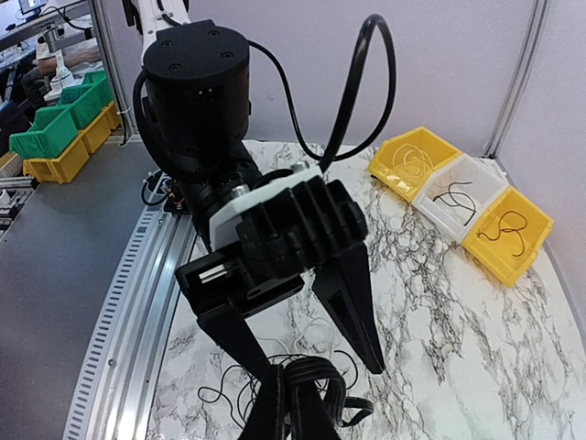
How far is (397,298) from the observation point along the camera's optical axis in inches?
17.87

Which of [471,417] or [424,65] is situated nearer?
[471,417]

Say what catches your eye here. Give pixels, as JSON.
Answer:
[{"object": "held cable", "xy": [313, 368]}]

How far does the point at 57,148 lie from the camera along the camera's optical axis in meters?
0.590

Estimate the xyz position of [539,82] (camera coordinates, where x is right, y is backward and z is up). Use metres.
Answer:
(0.606, -0.533, 0.323)

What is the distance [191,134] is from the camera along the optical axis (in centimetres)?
16.2

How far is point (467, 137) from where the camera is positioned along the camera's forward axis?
76.2cm

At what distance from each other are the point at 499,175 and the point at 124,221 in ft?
2.871

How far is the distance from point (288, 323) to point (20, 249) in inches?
22.99

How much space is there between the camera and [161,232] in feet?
1.796

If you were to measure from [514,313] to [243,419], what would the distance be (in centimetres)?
45.3

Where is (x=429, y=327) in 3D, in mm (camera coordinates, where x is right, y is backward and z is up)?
(214, -417, -163)

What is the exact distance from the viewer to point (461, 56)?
60.6 cm

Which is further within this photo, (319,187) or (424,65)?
(424,65)

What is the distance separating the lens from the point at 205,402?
0.347 meters

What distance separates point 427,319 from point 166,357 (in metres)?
0.382

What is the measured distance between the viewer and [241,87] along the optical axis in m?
0.153

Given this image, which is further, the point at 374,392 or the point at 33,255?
the point at 33,255
